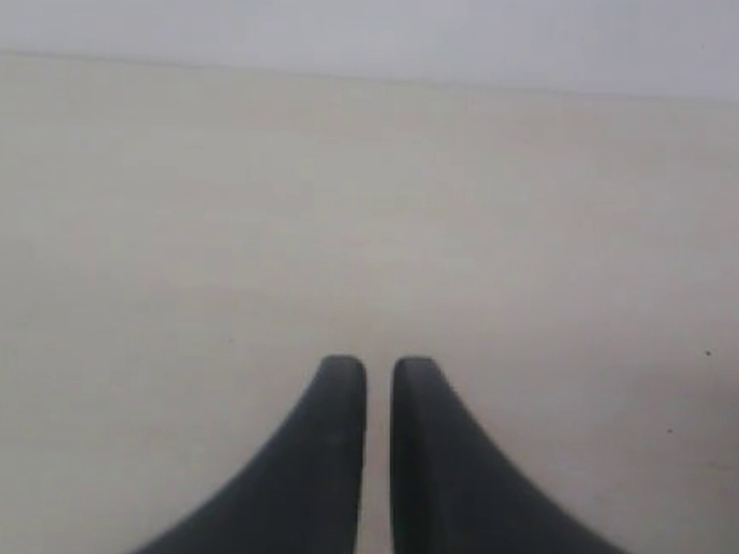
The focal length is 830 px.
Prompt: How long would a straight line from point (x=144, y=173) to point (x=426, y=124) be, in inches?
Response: around 8.2 in

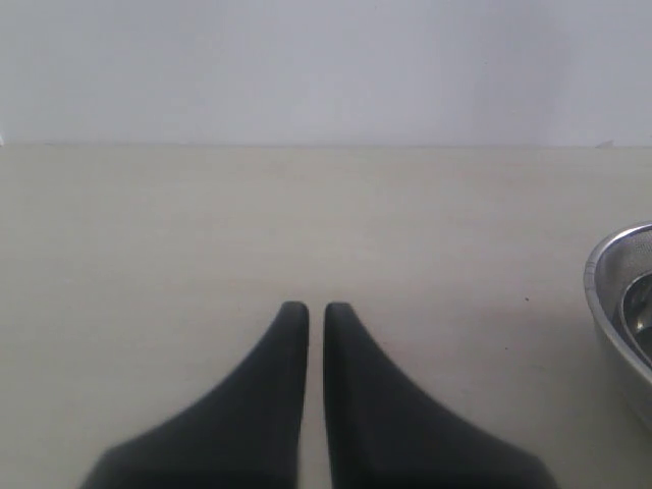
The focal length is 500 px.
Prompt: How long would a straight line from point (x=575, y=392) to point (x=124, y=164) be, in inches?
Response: around 21.9 in

